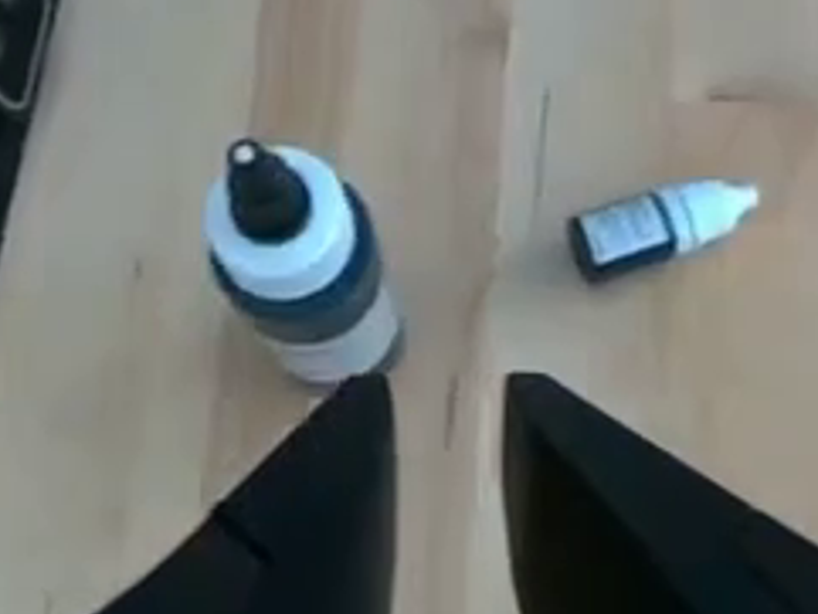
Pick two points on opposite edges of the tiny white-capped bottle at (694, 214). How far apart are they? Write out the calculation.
Physical size ≈ 5.1 cm
Endpoints: (575, 254), (759, 193)
Size in pixels = √((759 − 575)² + (254 − 193)²) = 194 px
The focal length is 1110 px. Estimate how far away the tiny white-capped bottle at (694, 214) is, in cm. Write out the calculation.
Distance from the camera = focal length × physical size ÷ size in pixels = 1110 × 5.1 ÷ 194 = 29.2 cm
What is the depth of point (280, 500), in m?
0.078
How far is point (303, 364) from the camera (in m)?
0.258
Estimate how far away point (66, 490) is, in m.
0.295
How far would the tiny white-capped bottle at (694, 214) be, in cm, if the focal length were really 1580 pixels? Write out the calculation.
Distance from the camera = focal length × physical size ÷ size in pixels = 1580 × 5.1 ÷ 194 = 41.5 cm
